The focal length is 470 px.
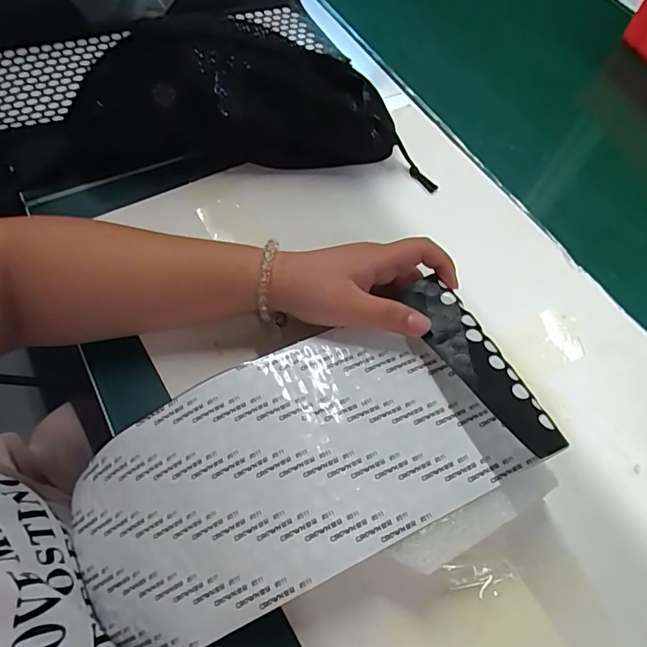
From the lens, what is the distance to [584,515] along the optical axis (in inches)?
12.13

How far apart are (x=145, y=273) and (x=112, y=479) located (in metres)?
0.14

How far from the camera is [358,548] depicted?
25.0cm

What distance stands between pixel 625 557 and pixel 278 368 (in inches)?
10.00

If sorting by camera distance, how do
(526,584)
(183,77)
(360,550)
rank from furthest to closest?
(183,77), (526,584), (360,550)

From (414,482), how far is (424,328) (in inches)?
3.72

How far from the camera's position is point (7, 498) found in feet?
0.90

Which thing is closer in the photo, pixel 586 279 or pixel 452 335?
pixel 452 335

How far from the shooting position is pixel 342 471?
271mm

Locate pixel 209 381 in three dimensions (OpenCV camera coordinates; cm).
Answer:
(-7.2, 3.8, 30.0)

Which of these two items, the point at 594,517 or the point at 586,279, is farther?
the point at 586,279

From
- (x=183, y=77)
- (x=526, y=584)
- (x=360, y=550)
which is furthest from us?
(x=183, y=77)

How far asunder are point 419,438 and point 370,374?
5.0 cm

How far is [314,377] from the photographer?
300 mm

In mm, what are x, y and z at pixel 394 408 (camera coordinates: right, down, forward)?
(44, 53, 292)

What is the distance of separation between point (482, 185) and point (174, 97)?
28.3cm

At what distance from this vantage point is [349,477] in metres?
0.27

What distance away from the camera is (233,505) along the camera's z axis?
0.27m

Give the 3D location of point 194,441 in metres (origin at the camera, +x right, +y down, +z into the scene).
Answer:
(-0.079, 0.073, 0.288)

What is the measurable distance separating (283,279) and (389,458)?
0.13 metres

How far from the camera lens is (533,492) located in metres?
0.28

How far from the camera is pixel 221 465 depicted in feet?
0.92
